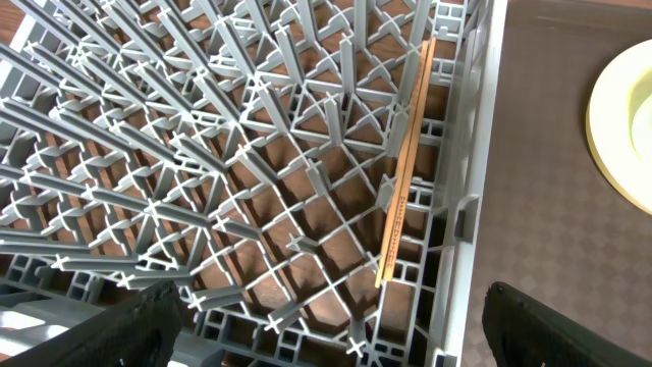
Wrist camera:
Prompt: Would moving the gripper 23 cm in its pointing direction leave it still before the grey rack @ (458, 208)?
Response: No.

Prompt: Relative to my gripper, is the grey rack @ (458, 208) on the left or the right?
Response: Looks like right.

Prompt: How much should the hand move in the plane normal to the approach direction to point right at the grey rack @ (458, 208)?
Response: The gripper should go 9.0 cm right and 4.2 cm down.

